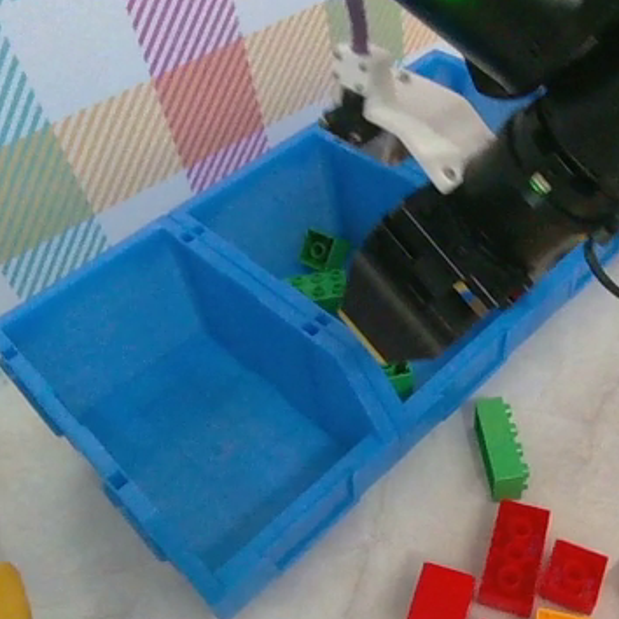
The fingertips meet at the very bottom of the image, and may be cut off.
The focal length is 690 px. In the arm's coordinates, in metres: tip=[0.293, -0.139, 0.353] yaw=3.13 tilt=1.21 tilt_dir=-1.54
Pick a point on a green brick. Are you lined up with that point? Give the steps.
Green brick: pixel (502, 448)
Where the gripper would land if it went straight down: below the image
Gap right in the image ≈ 0.059 m
Gap up in the image ≈ 0.218 m
Image right, in the arm's axes = (cos(yaw), sin(yaw)) = (cos(3.13), sin(3.13)) = (-1.000, 0.012)
Image up, in the arm's axes = (-sin(yaw), cos(yaw)) = (-0.012, -1.000)
Move = gap right × image right + gap up × image up = 0.059 × (-1.000, 0.012) + 0.218 × (-0.012, -1.000) = (-0.062, -0.217) m
Goal = tip + move = (0.293, -0.139) + (-0.062, -0.217) = (0.231, -0.356) m
Length of the move = √((-0.062)² + (-0.217)²) = 0.226 m
Lined up (within 0.02 m)? 0.226 ≥ 0.02, so no
